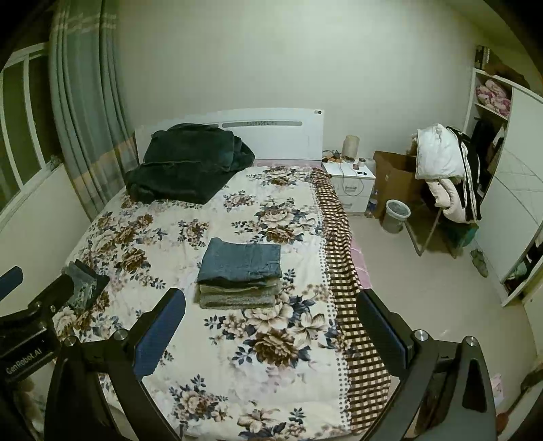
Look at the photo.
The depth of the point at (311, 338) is 70 centimeters.
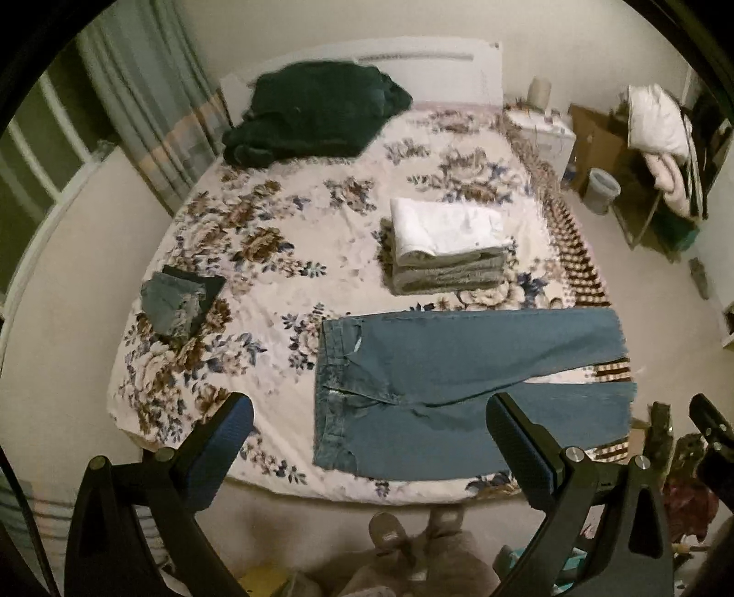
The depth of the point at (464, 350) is 66 centimeters.
